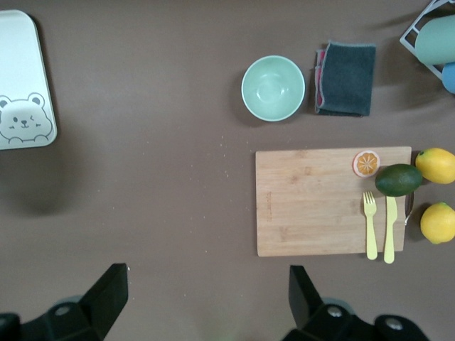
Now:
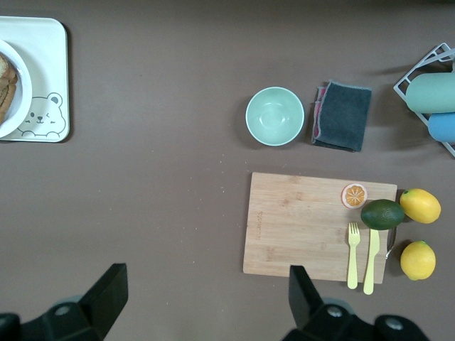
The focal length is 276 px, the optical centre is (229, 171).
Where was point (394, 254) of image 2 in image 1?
[414, 219]
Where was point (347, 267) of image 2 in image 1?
[365, 238]
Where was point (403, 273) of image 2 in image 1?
[424, 238]
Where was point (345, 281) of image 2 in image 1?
[364, 253]
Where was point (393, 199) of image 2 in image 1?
[408, 162]
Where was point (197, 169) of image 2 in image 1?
[198, 155]
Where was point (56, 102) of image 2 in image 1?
[38, 103]
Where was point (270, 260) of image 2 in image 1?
[284, 240]
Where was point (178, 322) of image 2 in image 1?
[199, 311]
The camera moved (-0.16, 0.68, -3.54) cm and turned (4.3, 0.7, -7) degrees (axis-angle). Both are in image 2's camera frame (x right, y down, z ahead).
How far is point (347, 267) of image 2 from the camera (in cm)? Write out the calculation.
Match in image 1: (365, 238)
Lens distortion: small
Corrected for the turn = (365, 238) rotated by (-4.3, -0.7, 7) degrees = (353, 276)
Disparity in y = 276 - 267 = 9 px, too small to triangulate
Depth by eye ≈ 63.7 cm
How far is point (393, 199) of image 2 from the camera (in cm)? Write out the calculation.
Match in image 1: (408, 162)
Lens distortion: small
Corrected for the turn = (408, 162) rotated by (-4.3, -0.7, 7) degrees = (402, 204)
Disparity in x = 402 - 393 = 9 px, too small to triangulate
Depth by eye ≈ 61.9 cm
